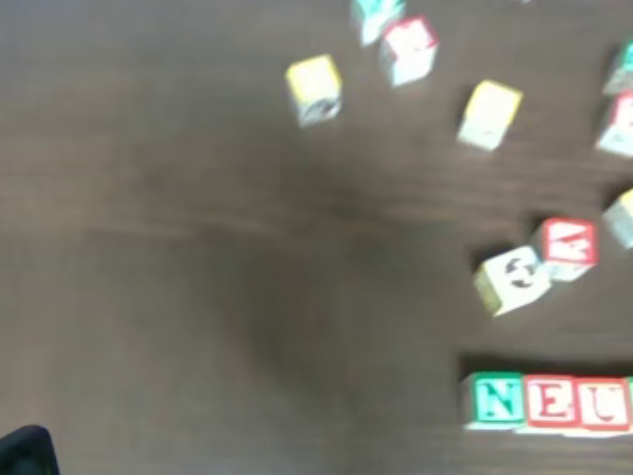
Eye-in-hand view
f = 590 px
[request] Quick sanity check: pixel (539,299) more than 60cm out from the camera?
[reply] no
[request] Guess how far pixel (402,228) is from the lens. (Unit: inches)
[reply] The depth is 15.9in.
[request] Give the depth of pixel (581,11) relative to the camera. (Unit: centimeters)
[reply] Somewhere near 47.9cm.
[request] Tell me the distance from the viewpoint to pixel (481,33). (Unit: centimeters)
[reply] Looks like 47.1cm.
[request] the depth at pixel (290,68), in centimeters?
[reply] Around 46.1cm.
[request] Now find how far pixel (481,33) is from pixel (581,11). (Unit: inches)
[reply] Straight line: 3.5in.
